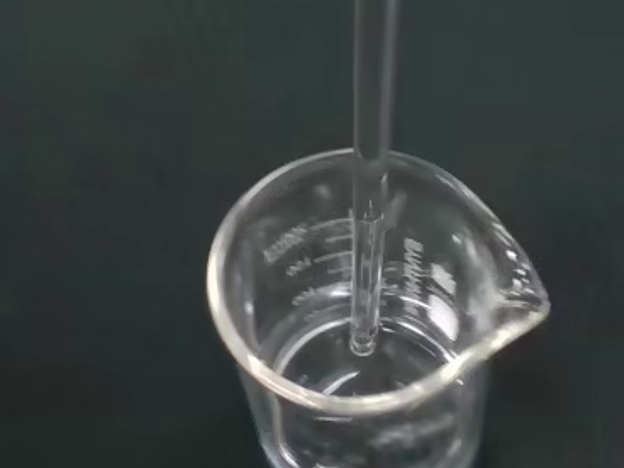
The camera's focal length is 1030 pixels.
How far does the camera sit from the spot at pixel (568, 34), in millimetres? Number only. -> 393
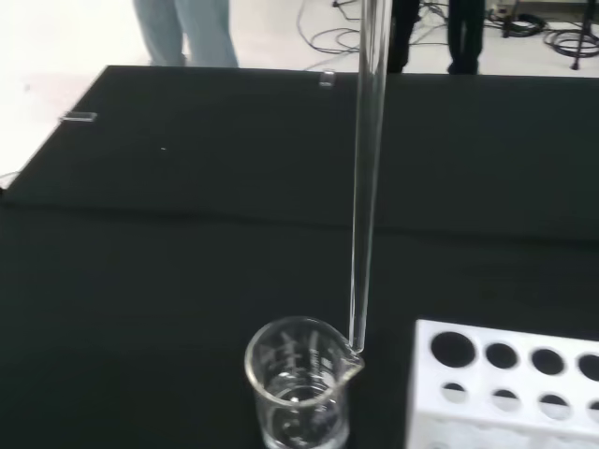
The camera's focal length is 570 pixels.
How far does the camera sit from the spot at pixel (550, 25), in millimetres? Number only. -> 2667
